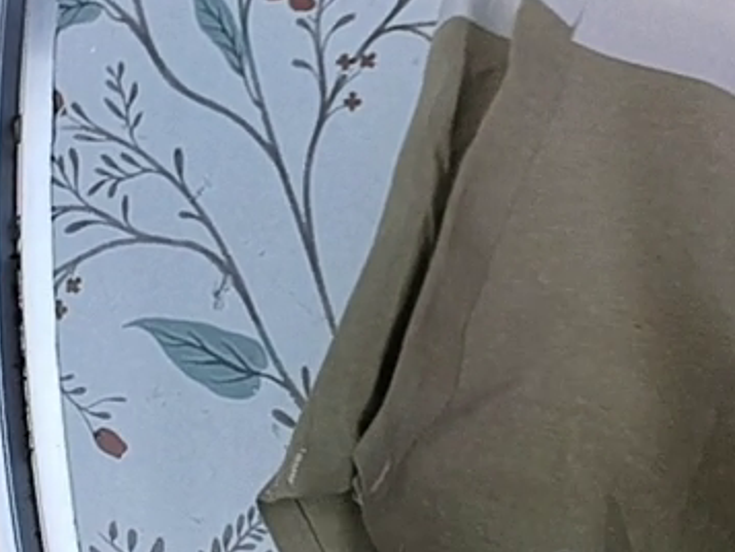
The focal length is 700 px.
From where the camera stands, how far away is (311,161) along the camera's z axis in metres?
0.160

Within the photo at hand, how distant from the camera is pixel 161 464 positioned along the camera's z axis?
15.4 centimetres

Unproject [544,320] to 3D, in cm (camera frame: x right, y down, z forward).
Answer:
(3.8, 1.0, 14.7)

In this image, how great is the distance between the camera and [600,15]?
0.162m

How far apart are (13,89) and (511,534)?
0.598ft

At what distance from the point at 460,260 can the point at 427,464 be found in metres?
0.044

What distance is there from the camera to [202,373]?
0.511 feet

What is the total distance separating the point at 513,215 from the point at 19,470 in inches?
5.78

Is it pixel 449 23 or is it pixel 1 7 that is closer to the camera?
pixel 449 23

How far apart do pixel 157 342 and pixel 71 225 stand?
0.036 m

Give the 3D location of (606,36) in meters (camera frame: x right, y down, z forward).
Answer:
(0.060, -0.059, 0.161)

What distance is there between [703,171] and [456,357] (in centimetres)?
7.4

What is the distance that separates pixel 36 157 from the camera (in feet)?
0.548

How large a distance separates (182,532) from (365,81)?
0.114 meters

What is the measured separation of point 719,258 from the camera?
5.75 inches

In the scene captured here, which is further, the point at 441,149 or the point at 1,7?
the point at 1,7

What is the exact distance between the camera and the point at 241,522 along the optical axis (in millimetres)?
152

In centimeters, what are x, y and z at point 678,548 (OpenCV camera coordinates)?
(7.2, 6.4, 14.3)

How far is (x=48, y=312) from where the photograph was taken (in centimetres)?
16.0

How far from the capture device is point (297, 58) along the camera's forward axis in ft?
0.534
